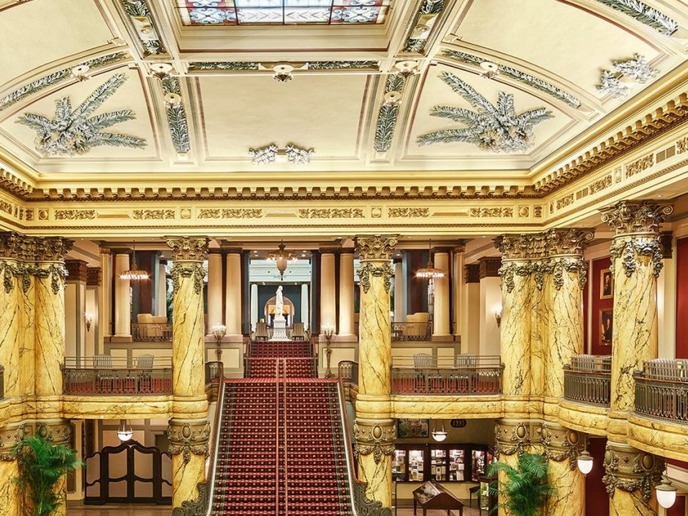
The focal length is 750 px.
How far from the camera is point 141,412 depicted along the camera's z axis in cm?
1582

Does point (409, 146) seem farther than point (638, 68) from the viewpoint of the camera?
Yes

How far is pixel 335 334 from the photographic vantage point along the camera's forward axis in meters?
25.9

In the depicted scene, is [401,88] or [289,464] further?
[289,464]

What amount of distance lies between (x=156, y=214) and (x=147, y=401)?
4.02m

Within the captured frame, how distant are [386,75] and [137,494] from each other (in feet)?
46.6

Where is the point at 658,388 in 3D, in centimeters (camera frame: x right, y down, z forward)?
(465, 203, 1131)

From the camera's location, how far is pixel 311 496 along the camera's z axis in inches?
627

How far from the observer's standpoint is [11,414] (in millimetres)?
14497

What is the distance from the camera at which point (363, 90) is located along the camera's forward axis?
46.0ft

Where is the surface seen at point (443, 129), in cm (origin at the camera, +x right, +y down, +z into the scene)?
(190, -239, 1548)

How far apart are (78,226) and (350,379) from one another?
774 centimetres

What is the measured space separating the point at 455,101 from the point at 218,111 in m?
4.43

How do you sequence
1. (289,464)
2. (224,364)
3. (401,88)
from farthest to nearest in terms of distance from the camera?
(224,364), (289,464), (401,88)

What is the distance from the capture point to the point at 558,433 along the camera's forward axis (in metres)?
15.1

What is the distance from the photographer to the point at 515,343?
16.2 m

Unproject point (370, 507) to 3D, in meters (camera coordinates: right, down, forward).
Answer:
(0.53, 5.42, 15.52)

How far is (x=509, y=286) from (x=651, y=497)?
5569 mm

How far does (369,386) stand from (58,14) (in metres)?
9.31

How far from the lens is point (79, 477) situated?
2021 centimetres

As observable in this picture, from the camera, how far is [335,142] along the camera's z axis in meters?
15.8

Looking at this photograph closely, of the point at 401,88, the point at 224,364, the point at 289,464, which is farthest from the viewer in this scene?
the point at 224,364

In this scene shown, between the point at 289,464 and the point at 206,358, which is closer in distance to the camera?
the point at 289,464
